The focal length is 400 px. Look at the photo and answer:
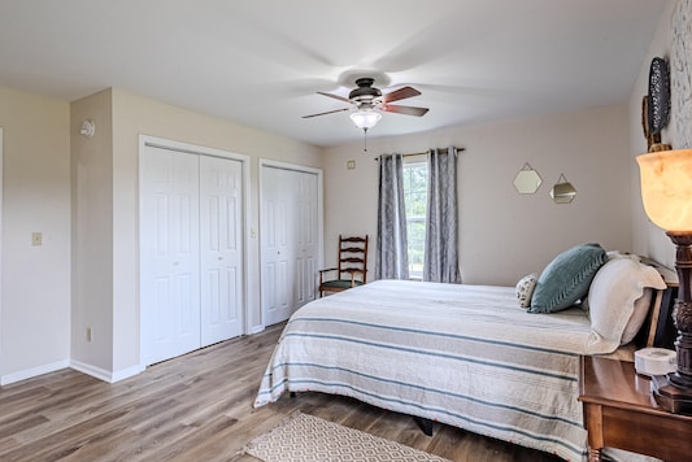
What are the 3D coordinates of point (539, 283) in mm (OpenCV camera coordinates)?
(1215, 331, 2553)

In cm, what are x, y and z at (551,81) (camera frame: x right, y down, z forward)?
(163, -120, 321)

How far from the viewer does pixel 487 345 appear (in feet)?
7.18

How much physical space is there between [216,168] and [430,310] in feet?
8.83

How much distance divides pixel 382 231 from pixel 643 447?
12.6 ft

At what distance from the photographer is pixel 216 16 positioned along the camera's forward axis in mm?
2089

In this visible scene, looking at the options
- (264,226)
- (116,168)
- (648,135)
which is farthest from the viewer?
(264,226)

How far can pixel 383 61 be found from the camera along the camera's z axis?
273cm

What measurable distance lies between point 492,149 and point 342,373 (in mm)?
3118

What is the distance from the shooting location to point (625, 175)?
3.90 meters

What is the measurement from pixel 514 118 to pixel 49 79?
431 cm

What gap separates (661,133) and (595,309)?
3.89 ft

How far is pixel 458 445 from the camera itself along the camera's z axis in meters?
2.27

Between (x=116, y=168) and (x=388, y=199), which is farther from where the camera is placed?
(x=388, y=199)

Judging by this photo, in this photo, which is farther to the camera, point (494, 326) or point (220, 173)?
point (220, 173)

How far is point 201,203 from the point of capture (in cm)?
395

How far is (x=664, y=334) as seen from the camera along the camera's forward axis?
6.17ft

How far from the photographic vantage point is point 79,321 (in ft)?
11.1

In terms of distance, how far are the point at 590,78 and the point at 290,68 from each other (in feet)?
7.69

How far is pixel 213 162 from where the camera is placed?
13.3 feet

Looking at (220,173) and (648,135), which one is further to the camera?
(220,173)

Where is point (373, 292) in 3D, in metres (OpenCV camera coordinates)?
(0.22, 0.51, 3.30)

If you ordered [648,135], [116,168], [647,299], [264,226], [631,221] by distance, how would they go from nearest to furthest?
1. [647,299]
2. [648,135]
3. [116,168]
4. [631,221]
5. [264,226]
